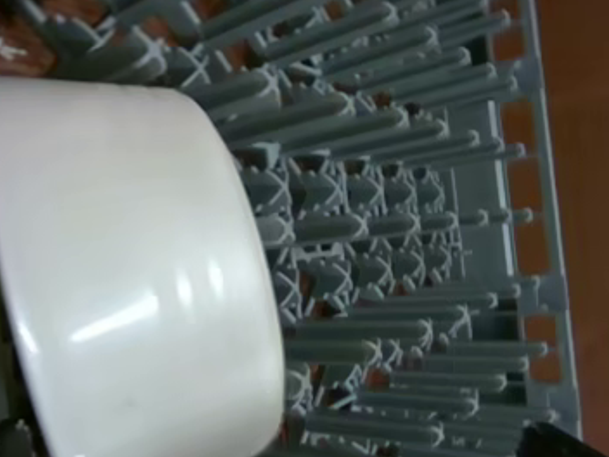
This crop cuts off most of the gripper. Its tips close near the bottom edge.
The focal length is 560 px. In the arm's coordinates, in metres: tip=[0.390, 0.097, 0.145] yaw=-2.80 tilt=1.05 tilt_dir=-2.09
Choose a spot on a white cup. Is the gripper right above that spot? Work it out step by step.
White cup: at (141, 300)
Spot straight below the gripper: (178, 437)
Error right in the image ≈ -0.011 m
Error up in the image ≈ 0.026 m
Image right, in the arm's axes = (cos(yaw), sin(yaw)) = (cos(-2.80), sin(-2.80)) = (-0.942, -0.335)
Image up, in the arm's axes = (-sin(yaw), cos(yaw)) = (0.335, -0.942)
Move = error right · image right + error up · image up = -0.011 · (-0.942, -0.335) + 0.026 · (0.335, -0.942) = (0.019, -0.021) m
New position = tip + move = (0.390, 0.097) + (0.019, -0.021) = (0.409, 0.076) m
Length of the move = √(0.019² + (-0.021)²) = 0.028 m
Lined up (within 0.02 m)? 0.028 ≥ 0.02, so no
